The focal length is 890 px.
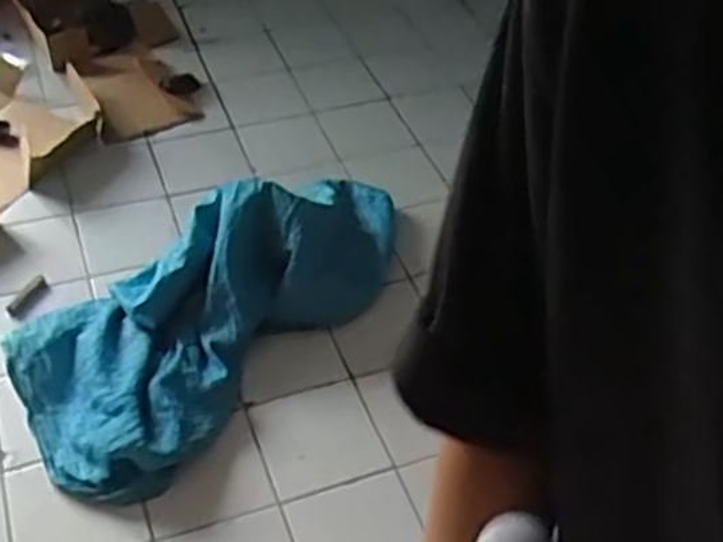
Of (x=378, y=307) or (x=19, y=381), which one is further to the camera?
(x=378, y=307)

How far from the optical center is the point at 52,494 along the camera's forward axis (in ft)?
4.587

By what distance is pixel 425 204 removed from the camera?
1.917 m

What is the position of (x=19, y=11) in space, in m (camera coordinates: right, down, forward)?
(-0.860, -0.653, 2.244)

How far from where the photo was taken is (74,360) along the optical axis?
5.038 ft

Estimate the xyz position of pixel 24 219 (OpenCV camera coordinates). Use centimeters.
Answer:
(-68.9, -10.6, 182.7)

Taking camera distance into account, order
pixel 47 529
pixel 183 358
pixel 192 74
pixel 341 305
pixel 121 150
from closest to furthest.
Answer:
pixel 47 529
pixel 183 358
pixel 341 305
pixel 121 150
pixel 192 74

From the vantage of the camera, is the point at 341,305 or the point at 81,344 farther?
the point at 341,305

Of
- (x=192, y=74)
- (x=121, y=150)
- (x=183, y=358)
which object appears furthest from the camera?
(x=192, y=74)

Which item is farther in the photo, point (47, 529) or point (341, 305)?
point (341, 305)

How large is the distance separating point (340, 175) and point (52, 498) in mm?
982

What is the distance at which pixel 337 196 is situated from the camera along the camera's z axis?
1.787 meters

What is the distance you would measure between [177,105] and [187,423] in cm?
96.4

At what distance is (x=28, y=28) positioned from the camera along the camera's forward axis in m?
2.225

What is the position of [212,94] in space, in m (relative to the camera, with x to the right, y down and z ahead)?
(-0.368, -0.436, 2.205)

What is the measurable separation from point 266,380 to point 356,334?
0.681 ft

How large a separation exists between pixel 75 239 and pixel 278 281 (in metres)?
0.459

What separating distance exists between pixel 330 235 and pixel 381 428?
0.390m

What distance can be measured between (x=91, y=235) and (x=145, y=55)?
659mm

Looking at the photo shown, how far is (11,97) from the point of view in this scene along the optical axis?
2.126 metres

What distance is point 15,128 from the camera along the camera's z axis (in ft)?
6.719

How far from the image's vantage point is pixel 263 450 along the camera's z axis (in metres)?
1.479

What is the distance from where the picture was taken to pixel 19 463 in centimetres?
143.3
